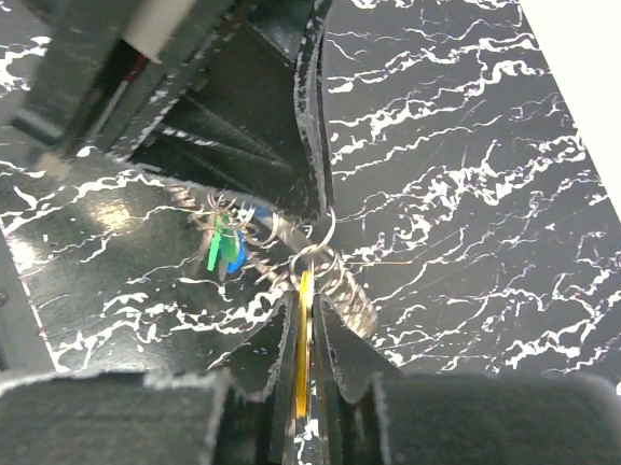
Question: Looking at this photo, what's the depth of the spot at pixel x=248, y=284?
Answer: About 16.0 in from the camera.

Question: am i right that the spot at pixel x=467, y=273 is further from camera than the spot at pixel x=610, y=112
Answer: No.

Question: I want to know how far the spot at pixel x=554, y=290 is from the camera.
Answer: Close to 20.8 in.

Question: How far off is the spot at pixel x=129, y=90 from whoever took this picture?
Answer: About 4.0 in.

